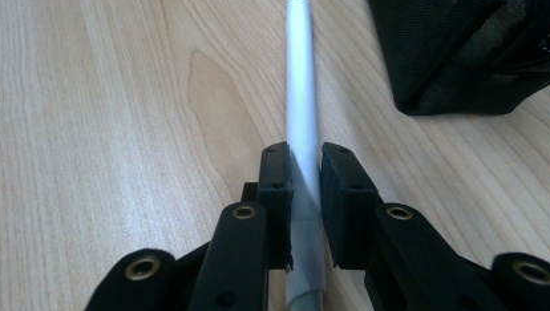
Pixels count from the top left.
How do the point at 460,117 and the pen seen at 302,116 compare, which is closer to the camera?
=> The pen seen at 302,116
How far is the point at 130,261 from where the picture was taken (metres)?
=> 0.059 m
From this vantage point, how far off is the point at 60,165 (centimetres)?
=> 11.7 cm
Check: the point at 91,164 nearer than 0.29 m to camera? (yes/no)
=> Yes
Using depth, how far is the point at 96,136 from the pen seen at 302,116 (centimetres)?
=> 8.9 cm
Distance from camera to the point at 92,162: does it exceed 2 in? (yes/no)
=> Yes
